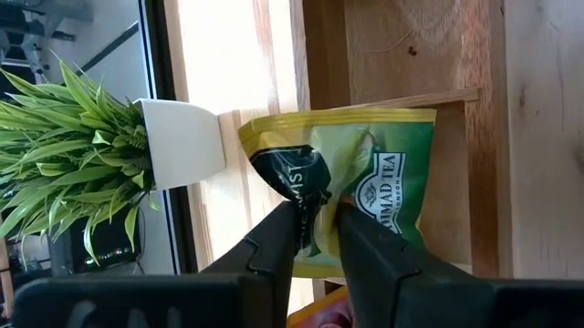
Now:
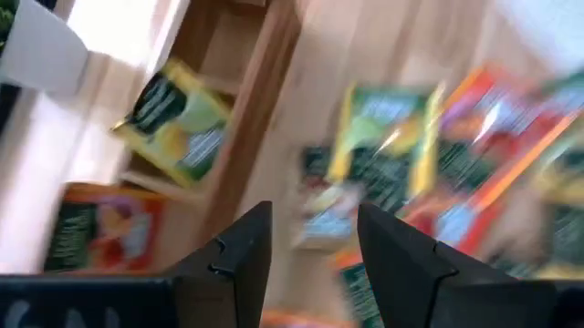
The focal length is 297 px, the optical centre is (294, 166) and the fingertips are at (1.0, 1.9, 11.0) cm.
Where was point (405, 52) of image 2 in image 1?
out of view
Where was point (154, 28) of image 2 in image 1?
[266, 54]
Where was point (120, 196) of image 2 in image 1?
[331, 305]
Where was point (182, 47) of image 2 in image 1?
[319, 70]
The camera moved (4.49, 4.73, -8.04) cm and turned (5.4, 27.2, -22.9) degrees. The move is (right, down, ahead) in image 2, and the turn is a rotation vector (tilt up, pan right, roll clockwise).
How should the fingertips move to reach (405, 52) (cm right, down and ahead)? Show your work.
In image 1: out of view, so can't triangulate
Estimated depth ≈ 22.3 cm
Right of the camera ≈ 8.4 cm
Down from the camera ≈ -8.7 cm
From the fingertips = (right, down, depth) − fingertips = (8.4, -8.7, 22.3) − (1.0, 1.9, 11.0) = (7.4, -10.6, 11.3) cm
Between the fingers? no
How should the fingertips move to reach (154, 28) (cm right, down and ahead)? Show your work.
In image 1: (266, 54)
Lens distortion: small, but there's too little parallax to triangulate reliably
Estimated depth ≈ 27.9 cm
Right of the camera ≈ -13.3 cm
Down from the camera ≈ -13.2 cm
From the fingertips = (right, down, depth) − fingertips = (-13.3, -13.2, 27.9) − (1.0, 1.9, 11.0) = (-14.3, -15.1, 16.9) cm
Between the fingers? no
